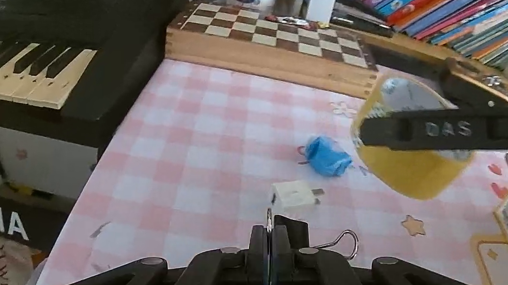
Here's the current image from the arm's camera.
How broad is the crumpled blue wrapper at x=327, y=158? Reply in plain English.
The real width of the crumpled blue wrapper at x=327, y=158 is roughly 46 mm.
Can you tell me which is farther away, the crumpled blue wrapper at x=327, y=158 or the small white plug adapter at x=296, y=196? Reply in plain English.
Depth comparison of the crumpled blue wrapper at x=327, y=158 and the small white plug adapter at x=296, y=196: the farther is the crumpled blue wrapper.
